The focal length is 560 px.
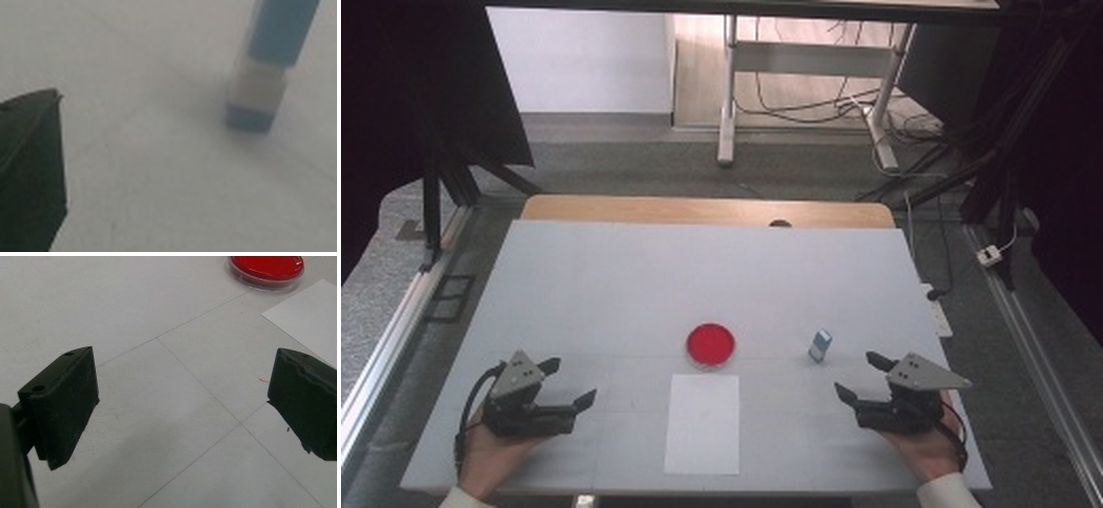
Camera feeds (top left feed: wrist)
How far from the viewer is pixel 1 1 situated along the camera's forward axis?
0.225 meters

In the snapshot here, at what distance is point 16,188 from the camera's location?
78mm

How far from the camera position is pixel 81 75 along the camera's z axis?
7.93 inches

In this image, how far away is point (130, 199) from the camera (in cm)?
17.1

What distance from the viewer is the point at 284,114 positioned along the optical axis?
194 millimetres

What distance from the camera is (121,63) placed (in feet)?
0.678

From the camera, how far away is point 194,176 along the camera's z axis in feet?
0.581

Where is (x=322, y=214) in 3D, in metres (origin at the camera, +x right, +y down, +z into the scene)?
(0.047, 0.027, 0.170)

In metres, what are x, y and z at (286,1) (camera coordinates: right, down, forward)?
(0.032, -0.034, 0.147)

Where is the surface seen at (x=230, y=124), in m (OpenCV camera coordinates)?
(0.021, -0.001, 0.190)

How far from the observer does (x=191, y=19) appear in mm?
224

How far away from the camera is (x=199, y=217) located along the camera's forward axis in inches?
6.62

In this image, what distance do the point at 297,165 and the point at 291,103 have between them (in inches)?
1.06

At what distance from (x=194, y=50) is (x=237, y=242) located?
0.264 ft
